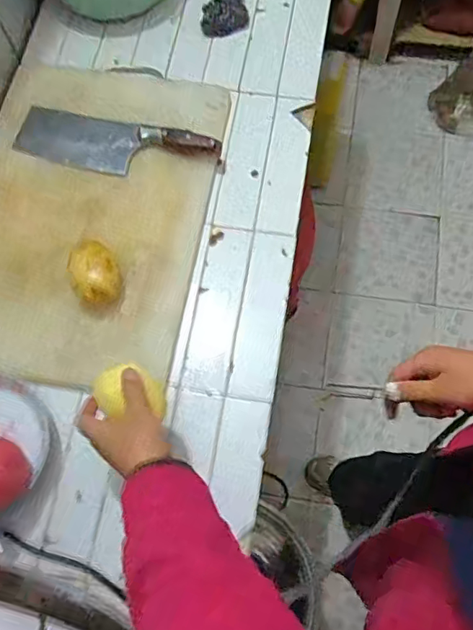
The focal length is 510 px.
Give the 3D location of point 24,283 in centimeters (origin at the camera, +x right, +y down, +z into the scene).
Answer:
(-28.1, -4.0, 69.7)

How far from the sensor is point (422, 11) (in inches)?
63.67

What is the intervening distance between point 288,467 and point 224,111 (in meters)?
0.859

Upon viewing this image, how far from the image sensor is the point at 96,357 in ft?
2.174

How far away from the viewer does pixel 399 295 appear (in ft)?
4.844

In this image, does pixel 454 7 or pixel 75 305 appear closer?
pixel 75 305

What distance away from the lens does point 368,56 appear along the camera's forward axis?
67.22 inches

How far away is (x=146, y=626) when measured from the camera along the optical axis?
360mm

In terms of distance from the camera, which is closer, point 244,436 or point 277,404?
point 244,436

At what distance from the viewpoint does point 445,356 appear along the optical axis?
19.36 inches

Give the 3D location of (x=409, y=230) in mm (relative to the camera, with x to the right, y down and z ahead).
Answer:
(521, -253, 1549)

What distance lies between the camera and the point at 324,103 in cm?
162.7

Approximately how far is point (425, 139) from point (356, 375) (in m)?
0.802

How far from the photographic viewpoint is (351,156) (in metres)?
1.619

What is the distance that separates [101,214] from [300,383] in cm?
82.8

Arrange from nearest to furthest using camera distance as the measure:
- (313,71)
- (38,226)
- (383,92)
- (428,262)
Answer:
(38,226)
(313,71)
(428,262)
(383,92)

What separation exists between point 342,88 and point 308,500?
1.256 m

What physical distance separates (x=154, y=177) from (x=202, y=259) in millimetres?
133

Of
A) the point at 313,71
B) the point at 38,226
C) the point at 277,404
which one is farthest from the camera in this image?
the point at 277,404

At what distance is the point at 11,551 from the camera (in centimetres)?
57.3

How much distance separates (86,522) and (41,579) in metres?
0.073

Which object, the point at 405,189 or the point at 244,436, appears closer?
the point at 244,436

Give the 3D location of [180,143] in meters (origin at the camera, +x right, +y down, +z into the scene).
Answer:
(-0.077, -0.239, 0.739)
